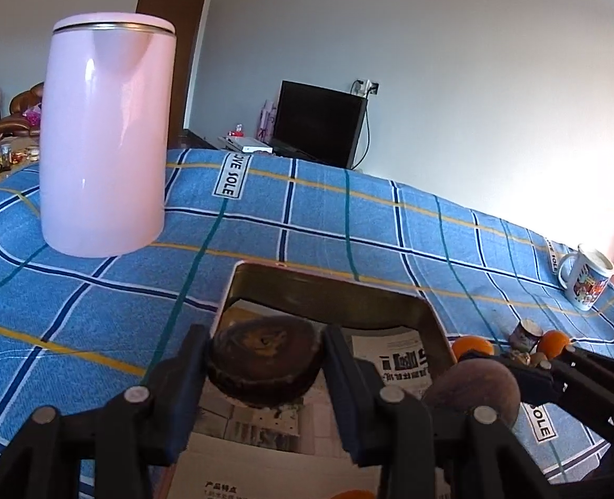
depth to the point at (465, 385): 111 mm
z offset the point at (479, 53) from the point at (89, 199): 905 mm
the point at (89, 199) to the point at (449, 81) dist: 1582 mm
the point at (280, 75) depth estimate: 2309 mm
the point at (449, 81) depth: 1291 mm
